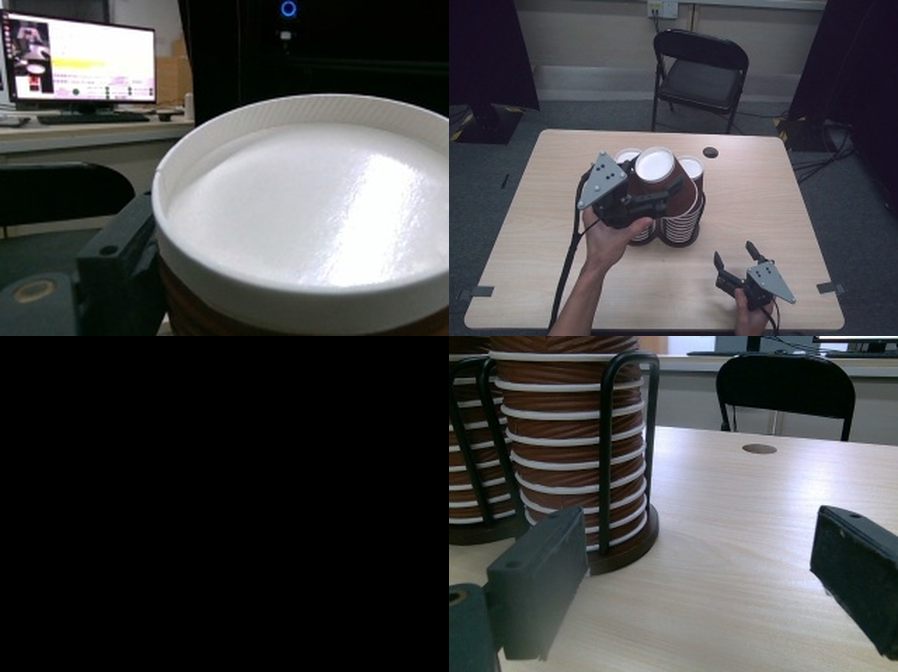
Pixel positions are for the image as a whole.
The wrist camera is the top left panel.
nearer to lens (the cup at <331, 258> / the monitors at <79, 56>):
the cup
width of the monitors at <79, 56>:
339 millimetres
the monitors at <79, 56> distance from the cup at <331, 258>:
1886 millimetres
